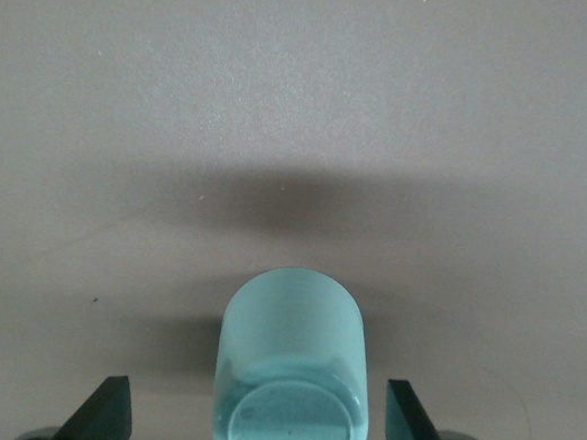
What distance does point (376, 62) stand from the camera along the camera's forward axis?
20.7 centimetres

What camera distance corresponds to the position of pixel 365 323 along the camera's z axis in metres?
0.231

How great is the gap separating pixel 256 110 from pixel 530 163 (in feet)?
0.452

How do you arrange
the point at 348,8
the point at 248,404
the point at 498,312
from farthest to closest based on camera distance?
the point at 498,312 → the point at 348,8 → the point at 248,404

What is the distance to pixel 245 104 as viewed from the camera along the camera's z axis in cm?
21.1

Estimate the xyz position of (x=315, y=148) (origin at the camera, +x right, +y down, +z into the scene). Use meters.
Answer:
(0.011, -0.035, 0.214)

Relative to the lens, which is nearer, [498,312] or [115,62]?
[115,62]

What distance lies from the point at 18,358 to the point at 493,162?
27.1cm

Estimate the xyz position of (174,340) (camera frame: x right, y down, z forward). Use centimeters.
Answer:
(-6.4, 6.5, 23.2)

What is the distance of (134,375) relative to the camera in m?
0.235

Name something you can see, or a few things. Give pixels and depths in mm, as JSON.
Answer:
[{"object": "tumbler", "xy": [289, 400], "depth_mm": 144}]

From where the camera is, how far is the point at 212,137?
21.3 cm

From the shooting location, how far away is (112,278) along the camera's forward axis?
226mm

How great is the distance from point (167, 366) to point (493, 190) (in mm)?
195

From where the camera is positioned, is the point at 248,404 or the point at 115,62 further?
the point at 115,62

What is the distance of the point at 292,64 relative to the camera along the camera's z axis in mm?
207

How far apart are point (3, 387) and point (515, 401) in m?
0.286

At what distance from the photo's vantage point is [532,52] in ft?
0.678
